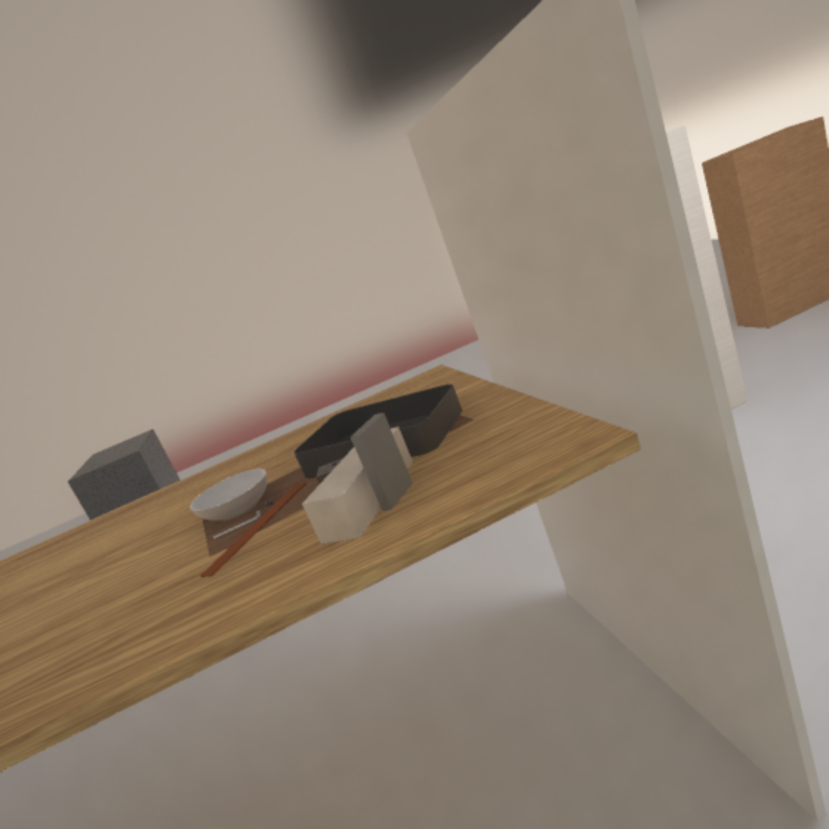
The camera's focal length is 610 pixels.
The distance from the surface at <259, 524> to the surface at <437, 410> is 0.36 m.
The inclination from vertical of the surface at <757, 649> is 0 deg.
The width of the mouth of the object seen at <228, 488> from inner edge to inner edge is 0.14 m.
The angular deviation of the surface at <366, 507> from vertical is 0 deg.
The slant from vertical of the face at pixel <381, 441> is 0 deg.
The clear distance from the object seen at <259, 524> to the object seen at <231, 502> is 0.04 m.
